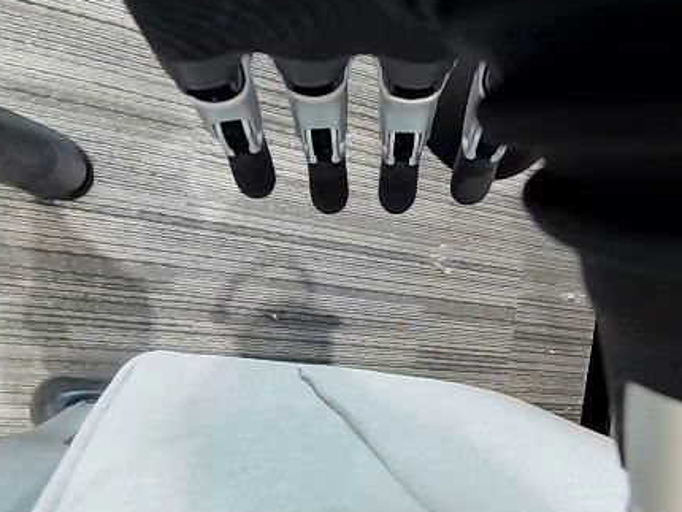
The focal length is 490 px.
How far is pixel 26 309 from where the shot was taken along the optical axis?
1.953 feet

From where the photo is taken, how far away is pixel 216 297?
666mm

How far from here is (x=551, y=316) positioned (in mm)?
884

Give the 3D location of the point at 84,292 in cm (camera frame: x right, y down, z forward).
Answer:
(-31.3, 4.5, 61.3)

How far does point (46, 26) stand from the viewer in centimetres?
59.4

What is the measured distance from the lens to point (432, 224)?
788 mm

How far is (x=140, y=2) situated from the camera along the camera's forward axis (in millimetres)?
76

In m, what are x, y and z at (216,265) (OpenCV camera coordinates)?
(-0.166, 0.013, 0.665)

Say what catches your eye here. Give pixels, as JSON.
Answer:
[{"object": "light grey garment", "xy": [310, 500]}, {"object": "floor", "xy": [24, 22]}]

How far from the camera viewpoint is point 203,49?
0.08 m

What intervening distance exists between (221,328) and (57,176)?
26.4cm

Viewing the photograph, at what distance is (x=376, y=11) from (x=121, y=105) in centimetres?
62.8

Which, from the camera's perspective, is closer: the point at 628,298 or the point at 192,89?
the point at 628,298

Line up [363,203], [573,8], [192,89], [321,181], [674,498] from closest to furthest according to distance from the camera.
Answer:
[573,8], [674,498], [192,89], [321,181], [363,203]

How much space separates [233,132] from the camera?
152mm

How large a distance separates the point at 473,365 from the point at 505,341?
7.4cm

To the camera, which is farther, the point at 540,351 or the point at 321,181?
the point at 540,351

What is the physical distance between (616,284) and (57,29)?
70.0 cm
